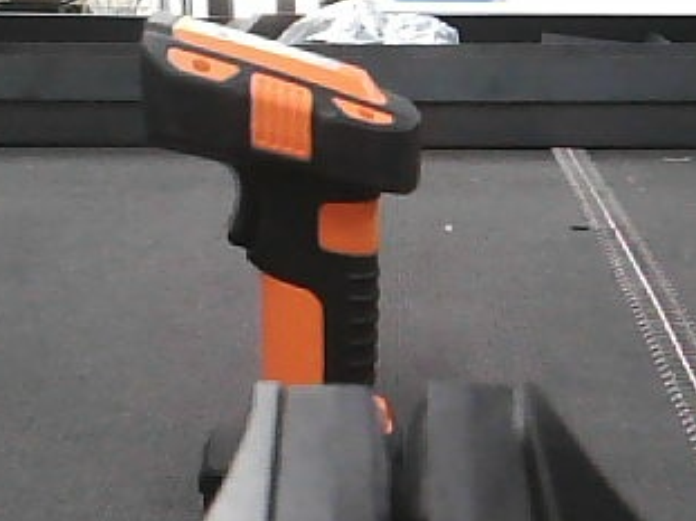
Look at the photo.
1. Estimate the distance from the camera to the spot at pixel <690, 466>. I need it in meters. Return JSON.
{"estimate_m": 0.459}
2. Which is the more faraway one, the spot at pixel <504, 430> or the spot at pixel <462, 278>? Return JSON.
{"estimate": "spot at pixel <462, 278>"}
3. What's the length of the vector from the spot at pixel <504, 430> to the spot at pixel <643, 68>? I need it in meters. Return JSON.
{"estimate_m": 0.850}
